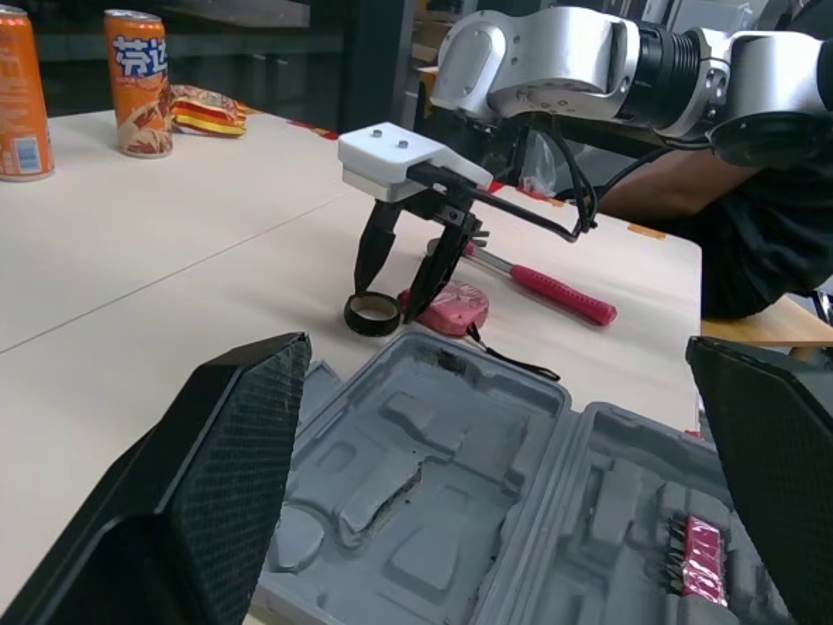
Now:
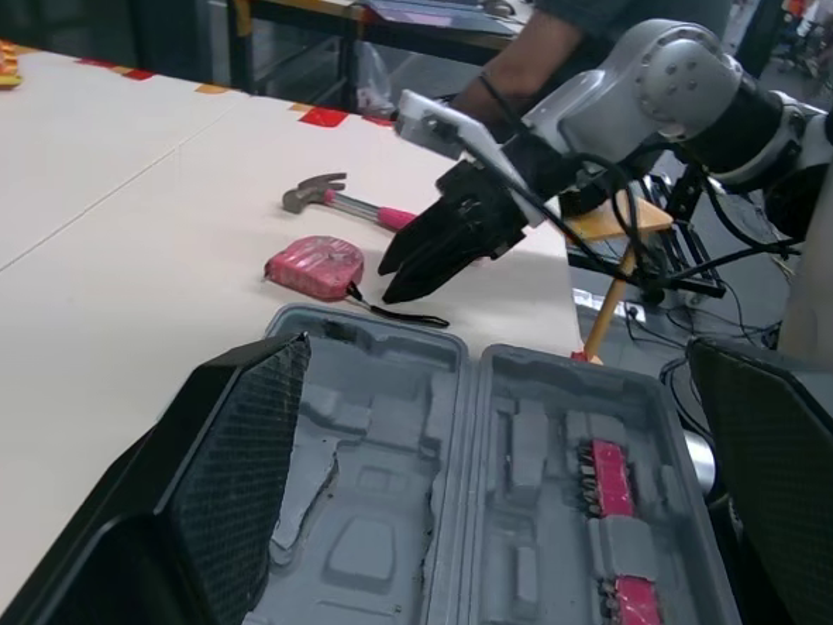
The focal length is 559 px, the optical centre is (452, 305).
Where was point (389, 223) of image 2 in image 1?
[522, 281]
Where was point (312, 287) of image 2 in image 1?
[436, 321]
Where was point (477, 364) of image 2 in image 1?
[577, 416]
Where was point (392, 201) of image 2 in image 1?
[528, 262]
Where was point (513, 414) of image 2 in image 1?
[606, 470]
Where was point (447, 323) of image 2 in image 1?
[558, 378]
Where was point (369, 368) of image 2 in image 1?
[472, 400]
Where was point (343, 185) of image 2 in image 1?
[484, 242]
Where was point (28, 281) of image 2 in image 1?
[210, 278]
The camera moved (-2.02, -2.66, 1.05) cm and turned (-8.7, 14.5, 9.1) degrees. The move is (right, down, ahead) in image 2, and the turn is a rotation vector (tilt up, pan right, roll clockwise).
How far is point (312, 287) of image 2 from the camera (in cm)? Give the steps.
Match in image 1: (436, 321)
Lens distortion: small
With the camera's turn undone = (436, 321) rotated by (8.7, -14.5, -9.1) degrees = (286, 249)
Shift in y = 249 - 287 = -38 px
Pixels from centre = 249 - 305 = -56 px
Depth = (focal length * move down - pixels from centre * move ahead) / shift = (559 * (-2.66) - (-56) * 1.05) / (-38) = (-1486.94 - (-58.8)) / (-38) = -1428.14 / (-38) = 37.6 cm
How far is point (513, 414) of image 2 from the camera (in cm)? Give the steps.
Match in image 1: (606, 470)
Lens distortion: small
With the camera's turn undone = (606, 470) rotated by (8.7, -14.5, -9.1) degrees = (475, 363)
Shift in y = 363 - 414 = -51 px
Pixels from centre = 363 - 305 = 58 px
Depth = (focal length * move down - pixels from centre * move ahead) / shift = (559 * (-2.66) - 58 * 1.05) / (-51) = (-1486.94 - 60.9) / (-51) = -1547.84 / (-51) = 30.3 cm
